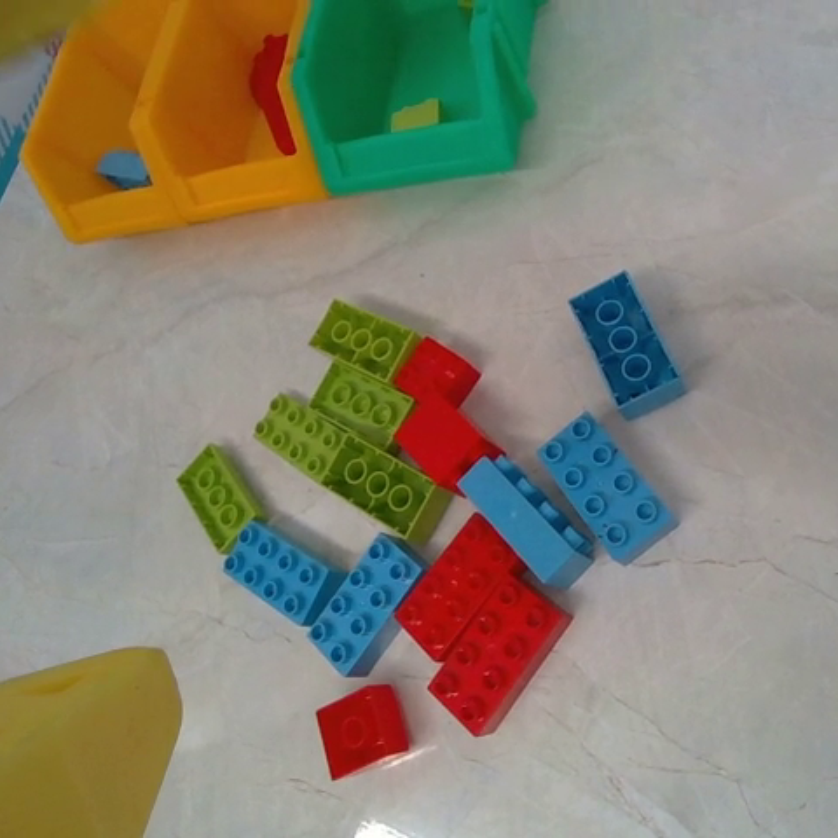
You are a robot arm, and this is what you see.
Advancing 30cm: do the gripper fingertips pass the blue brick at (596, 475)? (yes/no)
Yes.
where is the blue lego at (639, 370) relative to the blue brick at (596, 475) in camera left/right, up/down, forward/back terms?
Right: 2.2cm, up: 4.8cm, forward: 1.3cm.
